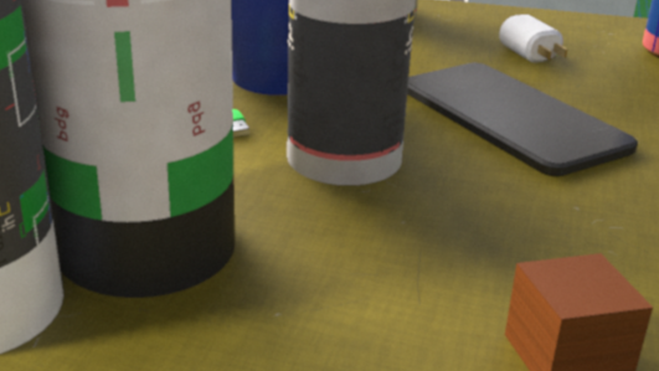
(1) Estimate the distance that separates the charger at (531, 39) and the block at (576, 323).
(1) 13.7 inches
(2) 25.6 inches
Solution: 1
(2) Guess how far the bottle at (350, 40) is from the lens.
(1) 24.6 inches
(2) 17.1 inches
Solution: 2
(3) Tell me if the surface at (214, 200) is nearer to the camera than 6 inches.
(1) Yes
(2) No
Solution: 2
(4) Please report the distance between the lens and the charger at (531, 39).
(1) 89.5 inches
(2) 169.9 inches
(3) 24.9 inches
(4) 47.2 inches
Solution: 3
